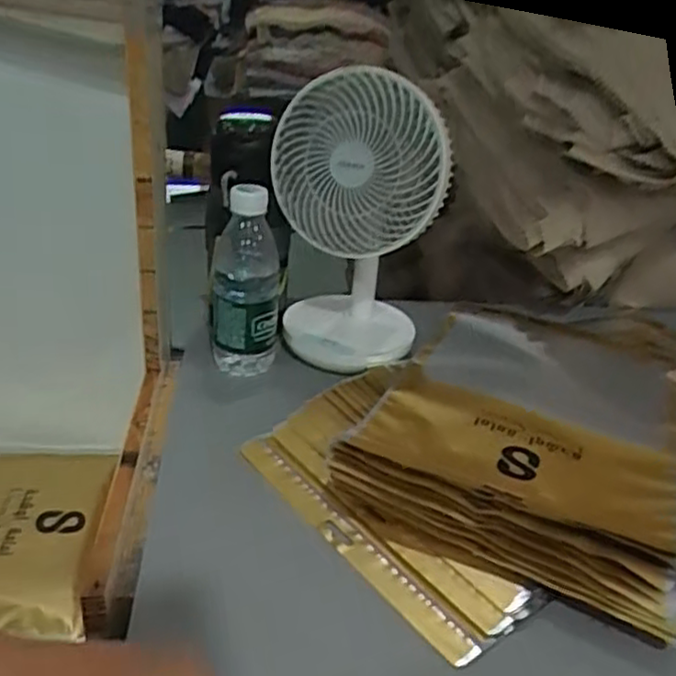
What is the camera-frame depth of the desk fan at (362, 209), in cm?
66.5
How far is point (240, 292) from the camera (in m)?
0.622
